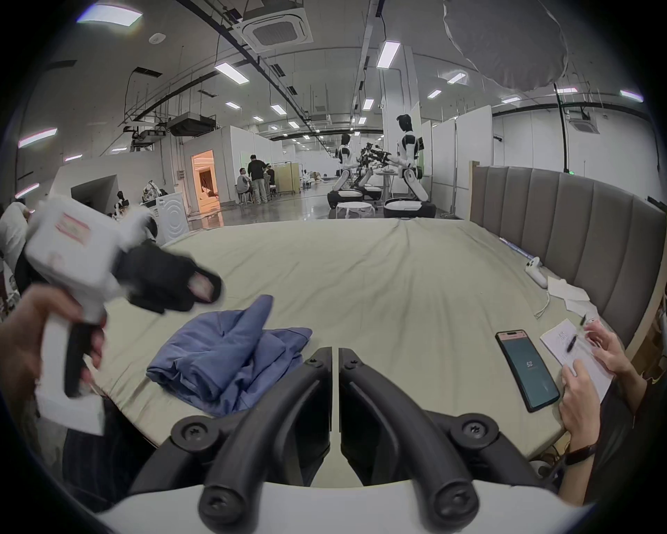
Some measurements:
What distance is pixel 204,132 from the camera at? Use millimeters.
That's 5265 millimeters.
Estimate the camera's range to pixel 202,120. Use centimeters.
About 455.8 centimeters.
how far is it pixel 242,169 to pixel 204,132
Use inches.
Around 95.1 inches, point to point.
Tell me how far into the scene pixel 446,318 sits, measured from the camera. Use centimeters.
Estimated at 33.0 centimeters.
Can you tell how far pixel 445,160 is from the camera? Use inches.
It's 117.9 inches away.
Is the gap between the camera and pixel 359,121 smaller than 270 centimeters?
No.
